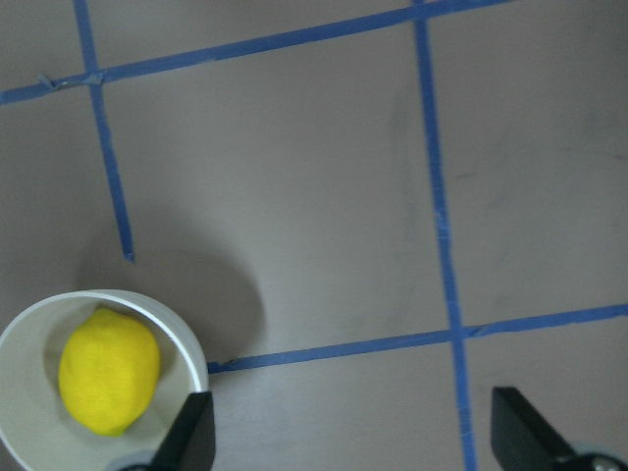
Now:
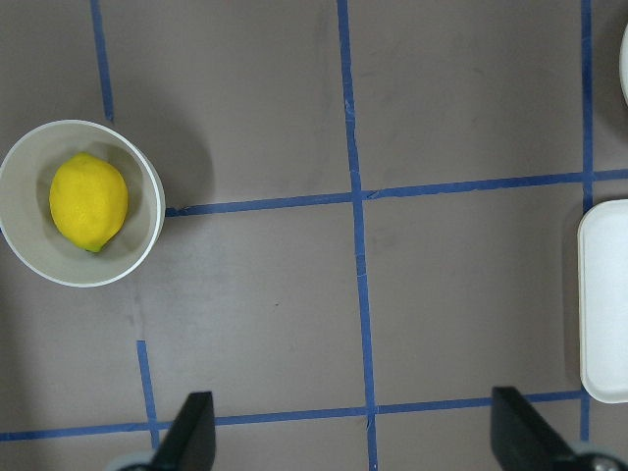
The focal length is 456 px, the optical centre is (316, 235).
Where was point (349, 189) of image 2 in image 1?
[446, 326]
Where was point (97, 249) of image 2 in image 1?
[121, 433]
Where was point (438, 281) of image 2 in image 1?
[572, 436]
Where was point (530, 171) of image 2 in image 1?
out of view
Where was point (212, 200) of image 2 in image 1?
[265, 350]
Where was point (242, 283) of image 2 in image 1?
[311, 450]
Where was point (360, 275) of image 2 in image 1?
[467, 434]
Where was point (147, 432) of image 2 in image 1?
out of view
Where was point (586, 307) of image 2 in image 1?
out of view
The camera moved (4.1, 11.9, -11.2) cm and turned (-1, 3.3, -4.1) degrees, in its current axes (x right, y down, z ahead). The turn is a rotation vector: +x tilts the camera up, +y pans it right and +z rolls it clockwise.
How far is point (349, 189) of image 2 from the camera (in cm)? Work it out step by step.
Match in image 1: (446, 326)
Lens distortion: small
With the camera's turn undone = (446, 326) rotated by (1, -3.3, 4.1) degrees = (411, 324)
Disparity in y = 324 - 189 = 135 px
Pixels from centre = 324 - 235 = 89 px
Depth = (focal length * move down - pixels from centre * move ahead) / disparity = (456 * 11.9 - 89 * (-11.2)) / 135 = (5426.4 - (-996.8)) / 135 = 6423.2 / 135 = 47.6 cm
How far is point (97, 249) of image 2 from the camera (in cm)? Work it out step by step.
Match in image 1: (121, 433)
Lens distortion: small
With the camera's turn undone = (121, 433) rotated by (1, -3.3, 4.1) degrees = (77, 413)
Disparity in y = 413 - 249 = 164 px
Pixels from centre = 413 - 235 = 178 px
Depth = (focal length * move down - pixels from centre * move ahead) / disparity = (456 * 11.9 - 178 * (-11.2)) / 164 = (5426.4 - (-1993.6)) / 164 = 7420 / 164 = 45.2 cm
